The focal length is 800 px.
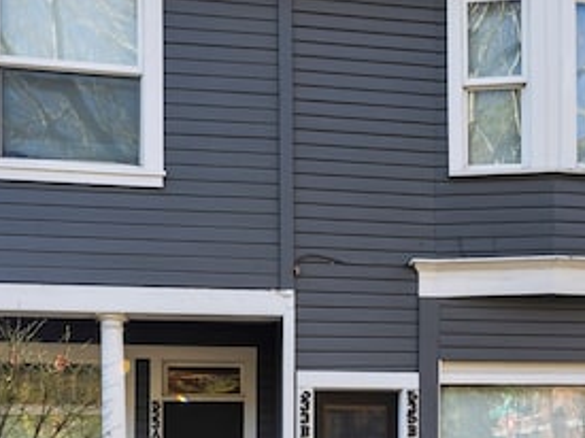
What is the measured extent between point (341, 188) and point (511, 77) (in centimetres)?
168

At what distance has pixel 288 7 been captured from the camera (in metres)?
6.51

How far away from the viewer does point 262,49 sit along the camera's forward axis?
652 centimetres

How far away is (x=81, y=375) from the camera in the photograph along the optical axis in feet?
23.3

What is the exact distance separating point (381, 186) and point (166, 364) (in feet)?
9.12

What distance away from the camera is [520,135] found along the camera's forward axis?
6569 millimetres

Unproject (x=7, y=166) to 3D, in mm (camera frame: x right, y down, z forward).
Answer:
(-2134, -394, 6157)

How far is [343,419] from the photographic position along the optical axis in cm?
650

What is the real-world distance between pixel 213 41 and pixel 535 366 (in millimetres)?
3782

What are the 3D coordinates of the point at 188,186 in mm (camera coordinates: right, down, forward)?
(-814, -262, 6386)

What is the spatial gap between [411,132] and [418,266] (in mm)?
1113

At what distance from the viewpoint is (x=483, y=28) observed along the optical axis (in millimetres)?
6694

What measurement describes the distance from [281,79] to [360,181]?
1047 mm

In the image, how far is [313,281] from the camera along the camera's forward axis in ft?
21.2

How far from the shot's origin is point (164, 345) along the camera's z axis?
7.69m

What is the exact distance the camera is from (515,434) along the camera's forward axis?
265 inches

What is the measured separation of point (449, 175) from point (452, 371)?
5.32ft

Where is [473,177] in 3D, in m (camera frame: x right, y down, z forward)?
(1.49, -0.34, 6.54)
